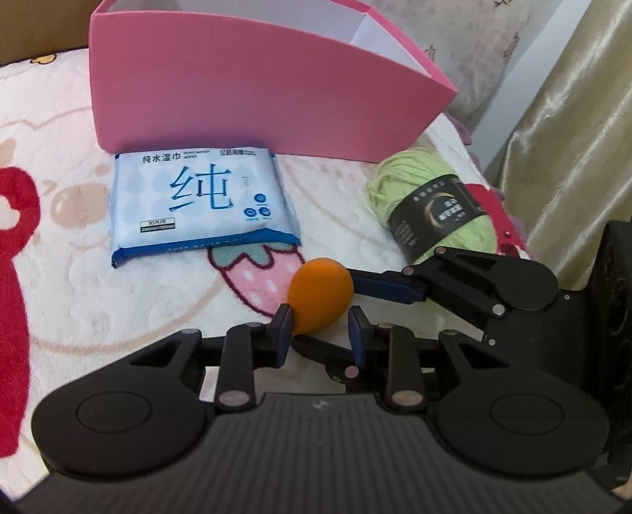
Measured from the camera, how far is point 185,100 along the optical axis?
159mm

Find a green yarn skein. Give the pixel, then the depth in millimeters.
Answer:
(435, 214), 204 millimeters

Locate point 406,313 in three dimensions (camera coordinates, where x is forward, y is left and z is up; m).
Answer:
(0.211, -0.065, -0.051)

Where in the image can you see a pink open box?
[253, 87]

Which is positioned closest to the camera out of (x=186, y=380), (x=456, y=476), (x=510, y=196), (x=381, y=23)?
(x=456, y=476)

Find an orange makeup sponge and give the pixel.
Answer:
(321,297)

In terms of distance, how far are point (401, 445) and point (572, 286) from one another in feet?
2.58

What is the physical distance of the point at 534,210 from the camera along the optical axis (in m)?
0.60

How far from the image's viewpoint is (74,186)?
149 millimetres

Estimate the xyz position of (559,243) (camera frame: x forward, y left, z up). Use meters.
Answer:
(0.553, -0.594, 0.004)

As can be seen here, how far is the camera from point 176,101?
157 mm

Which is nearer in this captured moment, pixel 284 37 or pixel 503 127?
pixel 284 37

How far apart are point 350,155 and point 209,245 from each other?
159mm

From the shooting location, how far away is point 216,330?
15.3 centimetres

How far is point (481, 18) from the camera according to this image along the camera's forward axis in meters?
0.34

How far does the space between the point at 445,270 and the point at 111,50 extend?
23.6 cm

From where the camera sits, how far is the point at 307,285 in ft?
0.53

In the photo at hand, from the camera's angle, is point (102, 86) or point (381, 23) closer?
point (102, 86)

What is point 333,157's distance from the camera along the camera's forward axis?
0.866 ft

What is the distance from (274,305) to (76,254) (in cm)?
13.0
